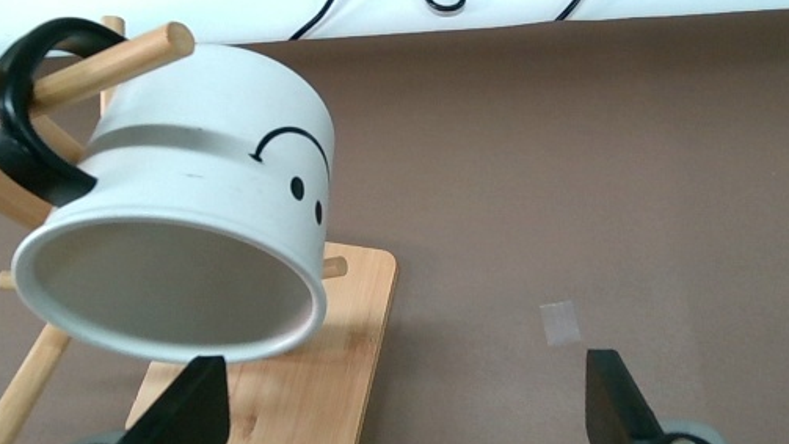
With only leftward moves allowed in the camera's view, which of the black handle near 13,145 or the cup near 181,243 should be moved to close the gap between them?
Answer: the cup
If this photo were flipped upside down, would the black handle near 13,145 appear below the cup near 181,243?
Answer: yes
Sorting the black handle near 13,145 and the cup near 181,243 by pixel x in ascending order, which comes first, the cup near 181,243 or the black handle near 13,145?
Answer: the black handle
